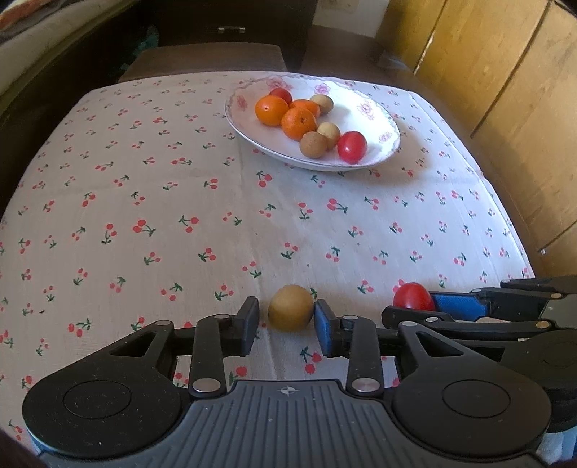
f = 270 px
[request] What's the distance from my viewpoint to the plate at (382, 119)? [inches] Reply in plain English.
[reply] Looks like 10.7 in.
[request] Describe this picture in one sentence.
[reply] Black robot grippers reach over a table with a floral cloth, one with a small tan round fruit at its fingertips, while a white bowl of orange, red and brown fruits sits further back.
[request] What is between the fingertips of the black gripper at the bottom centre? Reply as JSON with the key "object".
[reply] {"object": "small round tan fruit"}
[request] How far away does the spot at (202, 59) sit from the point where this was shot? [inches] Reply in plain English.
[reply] The depth is 14.1 in.
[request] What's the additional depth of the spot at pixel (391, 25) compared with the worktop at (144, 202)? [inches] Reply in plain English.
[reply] I'd say 27.8 in.
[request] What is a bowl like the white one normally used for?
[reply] It is normally used for holding or serving food.
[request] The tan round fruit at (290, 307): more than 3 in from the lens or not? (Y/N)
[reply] Y
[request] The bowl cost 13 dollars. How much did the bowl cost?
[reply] The bowl cost 13 dollars.
